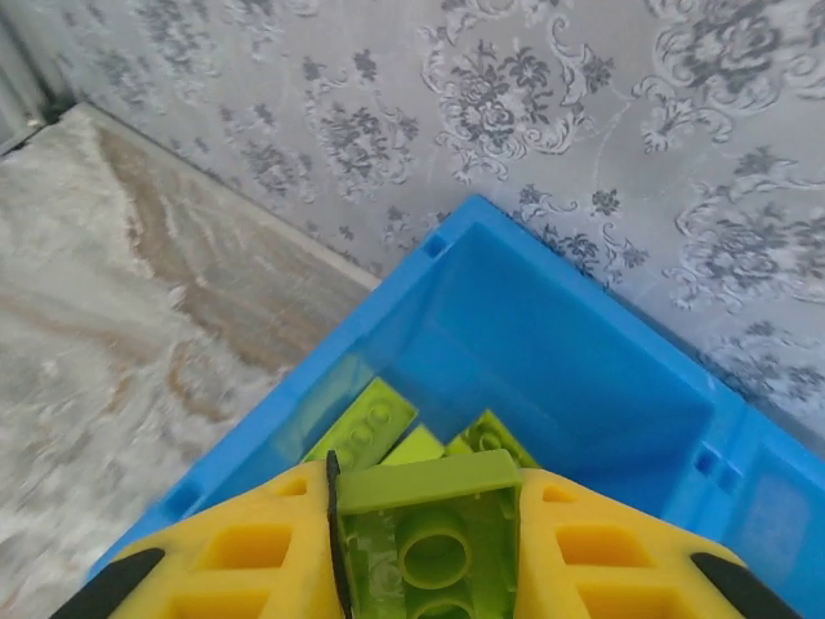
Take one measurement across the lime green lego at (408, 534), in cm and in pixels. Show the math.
Physical span ≈ 2.4 cm
Opposite edges: (339, 534), (517, 534)
Span in the image = 517 − 339 = 178 px
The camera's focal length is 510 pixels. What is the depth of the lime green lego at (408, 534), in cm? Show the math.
Distance = focal length × physical span / span in the image = 510 × 2.4 / 178 = 6.9 cm
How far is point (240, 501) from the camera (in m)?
0.076
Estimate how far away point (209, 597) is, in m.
0.054
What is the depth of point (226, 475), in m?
0.167
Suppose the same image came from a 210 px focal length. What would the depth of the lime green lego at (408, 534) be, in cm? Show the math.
Distance = focal length × physical span / span in the image = 210 × 2.4 / 178 = 2.8 cm
